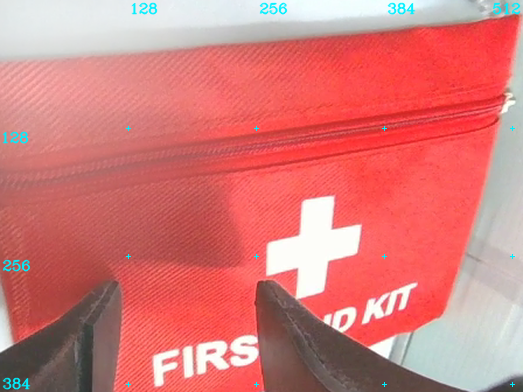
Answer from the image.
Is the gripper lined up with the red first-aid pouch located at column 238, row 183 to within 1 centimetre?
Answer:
Nope.
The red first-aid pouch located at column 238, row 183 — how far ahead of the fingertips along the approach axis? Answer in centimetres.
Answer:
2.3 centimetres.
